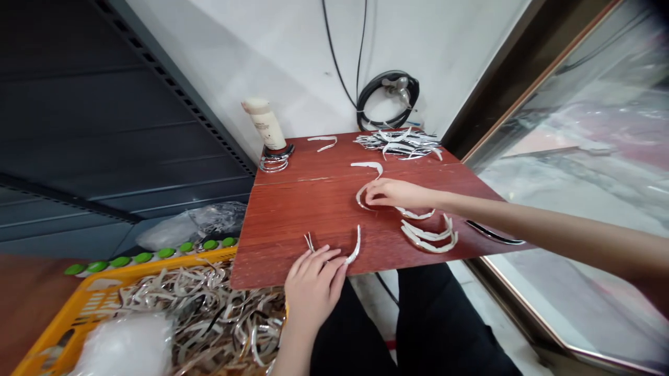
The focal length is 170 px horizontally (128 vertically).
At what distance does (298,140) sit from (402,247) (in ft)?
1.74

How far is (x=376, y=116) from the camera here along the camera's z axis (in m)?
0.59

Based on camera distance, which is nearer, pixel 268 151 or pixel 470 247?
pixel 470 247

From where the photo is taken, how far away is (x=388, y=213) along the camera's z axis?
0.36 m

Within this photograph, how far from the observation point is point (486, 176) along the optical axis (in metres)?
1.13

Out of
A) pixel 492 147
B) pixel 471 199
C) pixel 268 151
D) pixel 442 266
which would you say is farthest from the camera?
pixel 492 147

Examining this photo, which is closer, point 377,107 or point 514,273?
point 377,107

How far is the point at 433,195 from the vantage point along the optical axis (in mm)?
262

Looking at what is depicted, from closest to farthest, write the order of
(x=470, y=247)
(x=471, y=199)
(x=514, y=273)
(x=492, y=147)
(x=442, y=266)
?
(x=471, y=199), (x=470, y=247), (x=442, y=266), (x=492, y=147), (x=514, y=273)

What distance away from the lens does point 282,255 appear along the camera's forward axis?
0.966ft

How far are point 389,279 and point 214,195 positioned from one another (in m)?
0.96

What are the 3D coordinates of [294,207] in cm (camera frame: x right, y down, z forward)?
(-9.5, 5.9, 37.8)

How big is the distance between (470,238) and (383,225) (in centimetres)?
16.2

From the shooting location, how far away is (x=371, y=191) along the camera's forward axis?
346 mm

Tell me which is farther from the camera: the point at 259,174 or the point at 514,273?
the point at 514,273

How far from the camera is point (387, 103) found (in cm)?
55.5

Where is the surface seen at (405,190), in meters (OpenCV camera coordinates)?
(0.119, 0.004, 0.285)

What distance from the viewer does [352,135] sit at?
60.5 centimetres

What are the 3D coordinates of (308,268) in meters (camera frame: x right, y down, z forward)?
(-0.042, 0.167, 0.257)

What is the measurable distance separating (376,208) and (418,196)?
0.371 ft

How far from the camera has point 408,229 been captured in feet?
1.04

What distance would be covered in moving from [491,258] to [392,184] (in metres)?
0.80

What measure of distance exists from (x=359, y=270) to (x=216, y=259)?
0.56m
